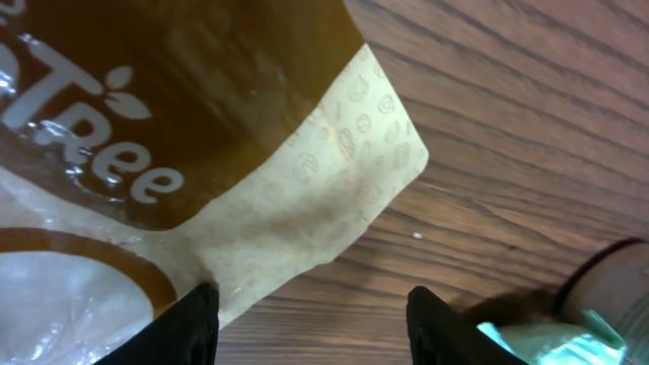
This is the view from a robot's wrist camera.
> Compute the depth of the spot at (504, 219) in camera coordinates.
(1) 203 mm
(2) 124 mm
(2)
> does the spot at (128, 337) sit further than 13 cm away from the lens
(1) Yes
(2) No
(2)
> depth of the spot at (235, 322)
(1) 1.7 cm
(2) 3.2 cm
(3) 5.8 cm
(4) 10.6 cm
(4)
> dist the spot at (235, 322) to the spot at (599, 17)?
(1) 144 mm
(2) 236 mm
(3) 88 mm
(1)
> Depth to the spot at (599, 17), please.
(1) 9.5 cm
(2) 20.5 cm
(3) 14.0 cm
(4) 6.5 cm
(1)
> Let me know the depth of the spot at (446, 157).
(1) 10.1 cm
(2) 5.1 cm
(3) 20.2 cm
(1)
